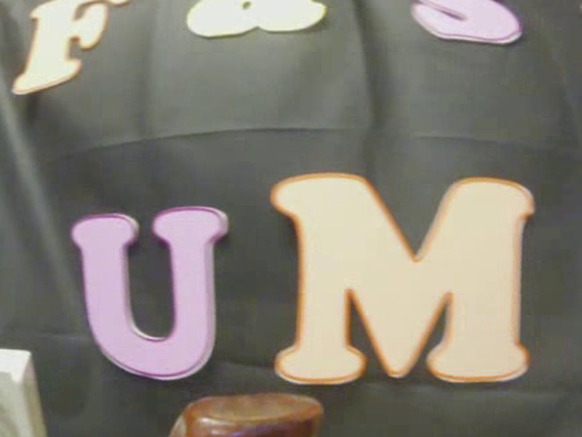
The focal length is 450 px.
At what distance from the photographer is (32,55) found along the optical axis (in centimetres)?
72.9

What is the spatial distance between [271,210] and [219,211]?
0.07m

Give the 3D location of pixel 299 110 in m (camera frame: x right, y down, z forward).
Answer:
(0.019, -0.184, 0.643)

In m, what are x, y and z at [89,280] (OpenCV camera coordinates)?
(-0.305, 0.098, 0.616)

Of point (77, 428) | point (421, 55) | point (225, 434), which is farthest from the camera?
point (421, 55)

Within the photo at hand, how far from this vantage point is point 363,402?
1.894 feet

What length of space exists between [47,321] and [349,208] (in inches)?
20.29

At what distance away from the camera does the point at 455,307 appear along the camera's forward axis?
59.6 cm

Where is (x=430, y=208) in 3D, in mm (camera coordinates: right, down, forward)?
(202, -25, 623)

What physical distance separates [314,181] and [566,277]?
41.5 centimetres

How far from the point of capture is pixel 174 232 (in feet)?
2.01

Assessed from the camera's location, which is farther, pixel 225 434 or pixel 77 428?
pixel 77 428

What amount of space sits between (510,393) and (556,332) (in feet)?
0.42

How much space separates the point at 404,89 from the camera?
0.66 meters

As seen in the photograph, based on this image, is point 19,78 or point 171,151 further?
point 19,78

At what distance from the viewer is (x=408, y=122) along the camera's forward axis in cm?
64.4

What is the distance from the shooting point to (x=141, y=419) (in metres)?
0.58

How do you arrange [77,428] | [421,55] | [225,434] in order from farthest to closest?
[421,55] > [77,428] > [225,434]

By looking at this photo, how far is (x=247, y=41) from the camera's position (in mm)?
670

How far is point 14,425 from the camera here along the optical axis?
26.3 centimetres

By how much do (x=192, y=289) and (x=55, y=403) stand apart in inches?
13.24

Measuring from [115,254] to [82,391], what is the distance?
0.862ft

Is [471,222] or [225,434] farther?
[471,222]
